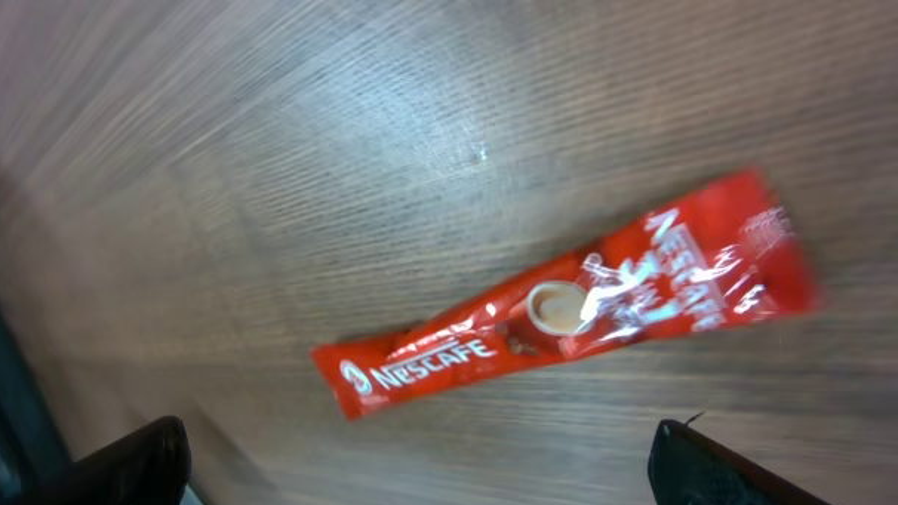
Input: Camera distance of the thin red foil sachet seen at (698,271)?
Output: 11 centimetres
Input: How far across, left or right, is the thin red foil sachet seen at (698,271) from the jaws?
Output: Right 7 centimetres
Input: Looking at this wrist-camera photo, should the end effector go up or down to be pointed right at the thin red foil sachet seen at (698,271)?
Output: Up
